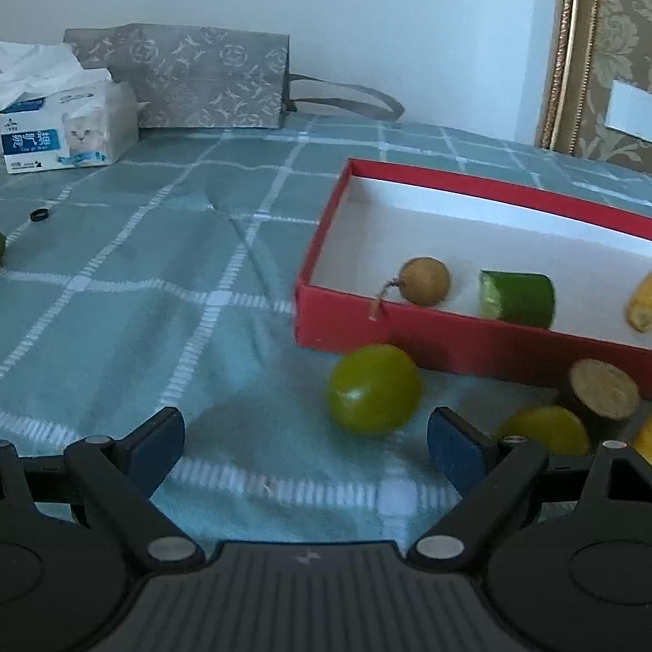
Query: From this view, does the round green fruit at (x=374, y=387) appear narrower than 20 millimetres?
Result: No
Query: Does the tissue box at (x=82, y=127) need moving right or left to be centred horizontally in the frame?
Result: Right
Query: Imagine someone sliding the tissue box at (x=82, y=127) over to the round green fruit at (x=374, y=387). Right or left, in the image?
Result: Right
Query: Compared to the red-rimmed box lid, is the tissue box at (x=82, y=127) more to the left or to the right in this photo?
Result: Left
